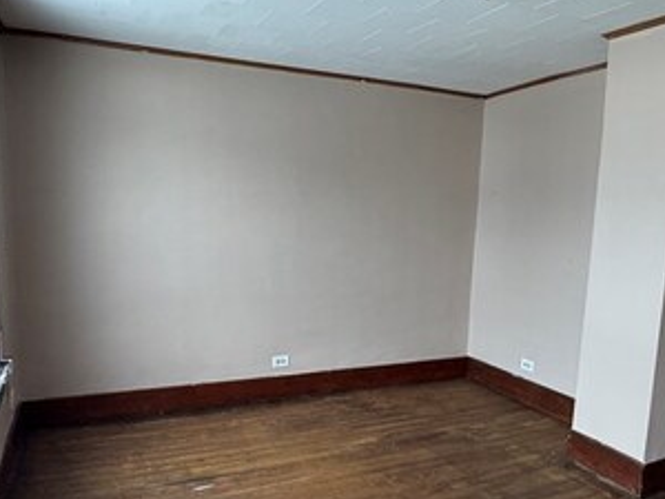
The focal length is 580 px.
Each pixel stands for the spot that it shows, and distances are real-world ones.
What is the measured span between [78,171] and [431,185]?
2.52 metres

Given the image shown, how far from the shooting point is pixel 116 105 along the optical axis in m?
3.61

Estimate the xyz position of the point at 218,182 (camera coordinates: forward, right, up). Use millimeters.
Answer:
(3887, -746, 420)

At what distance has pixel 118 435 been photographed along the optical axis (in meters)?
3.45

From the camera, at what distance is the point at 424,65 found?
152 inches

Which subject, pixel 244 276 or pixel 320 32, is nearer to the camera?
pixel 320 32

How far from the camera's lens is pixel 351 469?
3.09 metres

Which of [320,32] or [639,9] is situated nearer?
[639,9]

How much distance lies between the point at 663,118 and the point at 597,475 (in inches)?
74.0

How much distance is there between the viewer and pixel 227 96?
3.88 metres

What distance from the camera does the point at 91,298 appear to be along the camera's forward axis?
142 inches

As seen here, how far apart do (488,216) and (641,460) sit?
229 cm

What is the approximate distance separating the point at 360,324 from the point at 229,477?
175cm

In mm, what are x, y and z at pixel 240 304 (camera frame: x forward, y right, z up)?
(4017, -631, -400)

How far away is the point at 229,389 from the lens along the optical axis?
13.1 ft

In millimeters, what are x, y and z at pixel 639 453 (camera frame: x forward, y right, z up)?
(2835, 1556, -1040)

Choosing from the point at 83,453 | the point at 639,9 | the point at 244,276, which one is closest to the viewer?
the point at 639,9

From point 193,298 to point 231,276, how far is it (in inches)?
11.5

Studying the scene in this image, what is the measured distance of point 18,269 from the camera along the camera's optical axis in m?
3.45

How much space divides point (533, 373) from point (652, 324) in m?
1.42

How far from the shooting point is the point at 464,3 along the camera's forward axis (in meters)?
2.70

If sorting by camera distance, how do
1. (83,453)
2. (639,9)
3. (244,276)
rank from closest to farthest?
(639,9), (83,453), (244,276)

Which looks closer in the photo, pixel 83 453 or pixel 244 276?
pixel 83 453
